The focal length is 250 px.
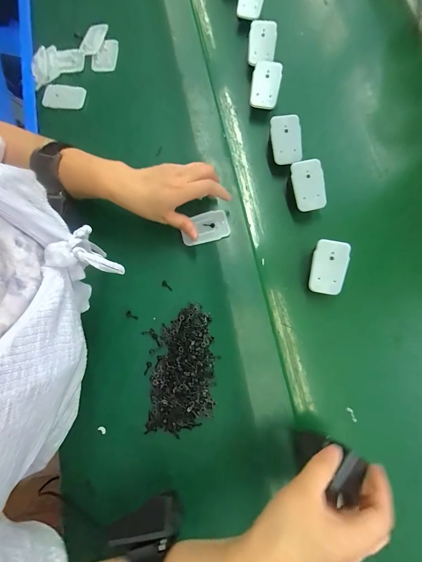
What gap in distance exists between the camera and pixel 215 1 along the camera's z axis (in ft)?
1.628

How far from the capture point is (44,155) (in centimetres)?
30.0

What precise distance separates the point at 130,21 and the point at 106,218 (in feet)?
1.875

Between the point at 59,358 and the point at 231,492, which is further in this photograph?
the point at 231,492

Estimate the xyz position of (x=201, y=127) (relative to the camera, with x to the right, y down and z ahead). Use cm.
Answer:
(-1.5, -24.9, 40.6)

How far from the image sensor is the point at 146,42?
0.581 metres

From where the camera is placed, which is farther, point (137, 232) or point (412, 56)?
point (412, 56)

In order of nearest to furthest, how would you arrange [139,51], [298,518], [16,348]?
[16,348], [298,518], [139,51]

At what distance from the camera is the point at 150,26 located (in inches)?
21.61

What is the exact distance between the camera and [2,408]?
0.164 m

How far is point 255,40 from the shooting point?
403 mm

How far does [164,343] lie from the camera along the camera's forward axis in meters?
0.338

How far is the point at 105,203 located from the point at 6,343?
223 mm

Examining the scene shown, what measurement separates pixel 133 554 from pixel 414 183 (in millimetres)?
766

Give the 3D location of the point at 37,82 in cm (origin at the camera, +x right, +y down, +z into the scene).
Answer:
(-28.3, -32.4, 41.0)

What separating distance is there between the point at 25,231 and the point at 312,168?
347 millimetres

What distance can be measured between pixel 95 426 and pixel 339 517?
0.278m

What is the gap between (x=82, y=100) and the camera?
40.6cm

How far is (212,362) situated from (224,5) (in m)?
0.642

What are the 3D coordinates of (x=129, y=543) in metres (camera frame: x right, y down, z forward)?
(-0.075, 0.244, 0.233)

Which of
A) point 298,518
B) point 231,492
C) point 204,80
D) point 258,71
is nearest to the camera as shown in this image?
point 298,518

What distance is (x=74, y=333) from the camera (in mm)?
235

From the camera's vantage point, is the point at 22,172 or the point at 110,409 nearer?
the point at 22,172
